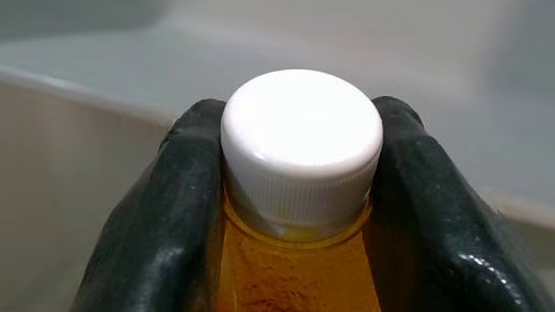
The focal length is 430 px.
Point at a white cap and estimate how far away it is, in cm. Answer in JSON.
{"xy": [299, 130], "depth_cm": 7.1}
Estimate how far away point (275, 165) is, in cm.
6.7
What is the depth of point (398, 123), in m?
0.076
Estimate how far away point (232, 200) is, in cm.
7.5
